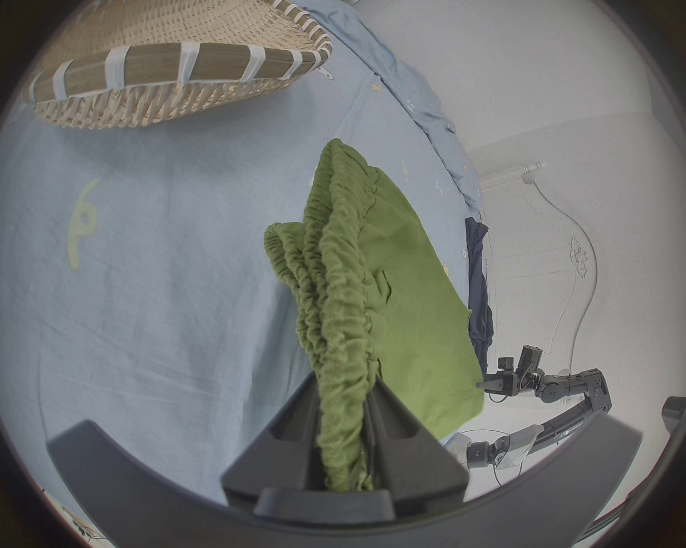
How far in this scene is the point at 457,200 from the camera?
606 millimetres

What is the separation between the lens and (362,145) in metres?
0.22

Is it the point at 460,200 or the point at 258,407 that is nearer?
the point at 258,407

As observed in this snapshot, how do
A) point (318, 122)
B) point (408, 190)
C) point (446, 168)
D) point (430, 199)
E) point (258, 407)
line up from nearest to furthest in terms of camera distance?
point (258, 407)
point (318, 122)
point (408, 190)
point (430, 199)
point (446, 168)

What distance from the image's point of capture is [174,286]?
0.274ft

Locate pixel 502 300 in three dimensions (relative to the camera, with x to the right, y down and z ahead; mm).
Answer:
(866, 139, 807)

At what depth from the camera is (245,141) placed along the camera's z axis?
11.8 cm

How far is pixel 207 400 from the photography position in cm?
8.4

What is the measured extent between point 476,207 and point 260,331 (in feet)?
3.40

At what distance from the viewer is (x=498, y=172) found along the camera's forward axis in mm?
995

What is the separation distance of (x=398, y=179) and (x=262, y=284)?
0.27 metres

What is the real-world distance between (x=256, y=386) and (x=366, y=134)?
33.1 cm

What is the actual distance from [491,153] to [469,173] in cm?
105.8

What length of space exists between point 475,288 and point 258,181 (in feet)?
2.15

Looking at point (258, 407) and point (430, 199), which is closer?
point (258, 407)

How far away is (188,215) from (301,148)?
0.12 m

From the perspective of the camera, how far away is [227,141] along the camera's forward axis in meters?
0.11

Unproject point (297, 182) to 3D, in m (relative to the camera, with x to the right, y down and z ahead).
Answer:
(-0.038, -0.079, 0.147)

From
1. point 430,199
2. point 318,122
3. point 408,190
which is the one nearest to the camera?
point 318,122

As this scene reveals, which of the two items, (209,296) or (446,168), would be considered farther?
(446,168)

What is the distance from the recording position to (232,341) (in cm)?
10.1

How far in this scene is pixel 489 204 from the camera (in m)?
1.01

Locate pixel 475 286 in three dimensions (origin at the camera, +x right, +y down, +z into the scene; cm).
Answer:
(43.6, 4.0, 53.0)
